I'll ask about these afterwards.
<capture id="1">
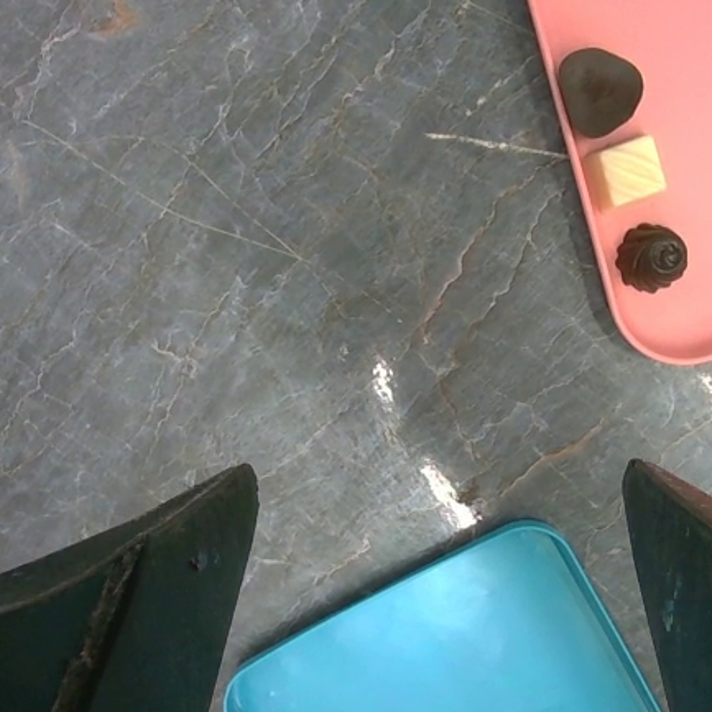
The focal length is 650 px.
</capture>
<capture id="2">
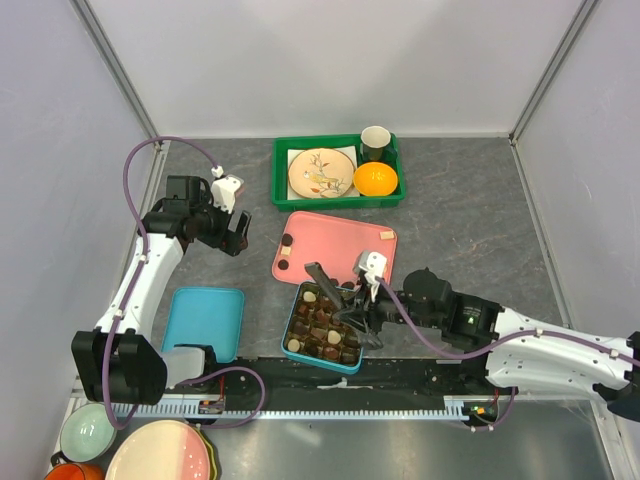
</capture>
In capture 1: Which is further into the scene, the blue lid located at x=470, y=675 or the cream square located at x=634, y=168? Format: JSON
{"estimate": "blue lid"}
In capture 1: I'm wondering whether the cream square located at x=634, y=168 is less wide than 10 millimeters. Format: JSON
{"estimate": false}
